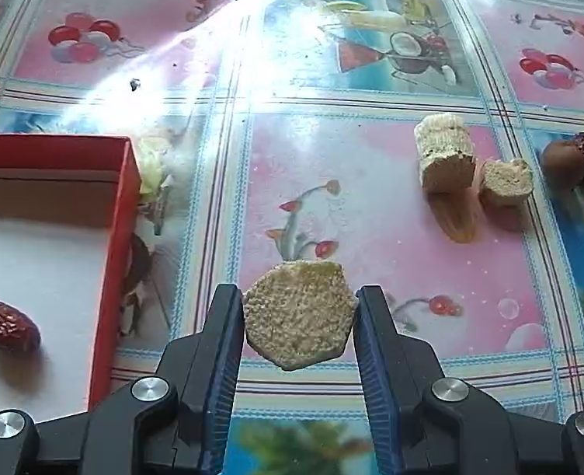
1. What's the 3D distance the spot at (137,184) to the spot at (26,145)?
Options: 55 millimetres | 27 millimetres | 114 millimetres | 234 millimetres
55 millimetres
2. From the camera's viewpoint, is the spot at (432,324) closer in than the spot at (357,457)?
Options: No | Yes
No
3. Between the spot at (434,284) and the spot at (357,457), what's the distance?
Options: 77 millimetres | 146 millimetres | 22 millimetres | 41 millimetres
77 millimetres
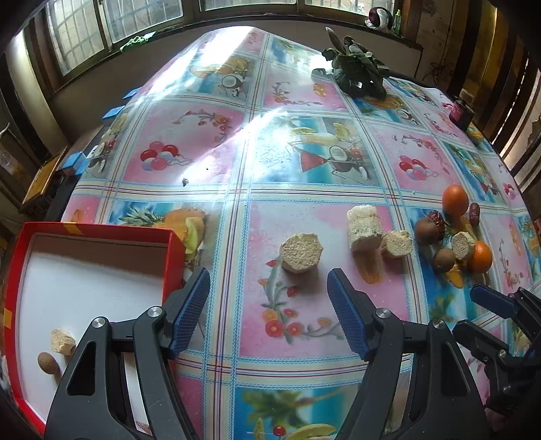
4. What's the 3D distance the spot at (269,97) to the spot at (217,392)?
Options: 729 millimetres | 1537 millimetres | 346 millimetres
346 millimetres
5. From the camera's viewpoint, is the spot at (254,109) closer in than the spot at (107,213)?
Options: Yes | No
No
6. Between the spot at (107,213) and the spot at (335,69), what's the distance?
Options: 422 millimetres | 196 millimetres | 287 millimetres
422 millimetres
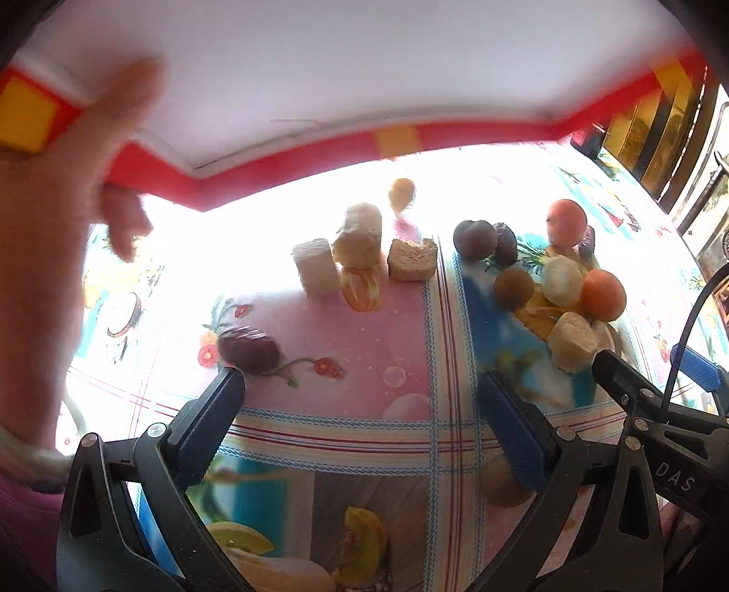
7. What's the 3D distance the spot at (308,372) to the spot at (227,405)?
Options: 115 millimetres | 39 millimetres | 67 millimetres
39 millimetres
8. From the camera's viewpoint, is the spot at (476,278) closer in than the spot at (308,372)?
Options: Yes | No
No
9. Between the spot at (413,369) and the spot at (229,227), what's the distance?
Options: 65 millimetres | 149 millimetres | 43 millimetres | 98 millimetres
149 millimetres
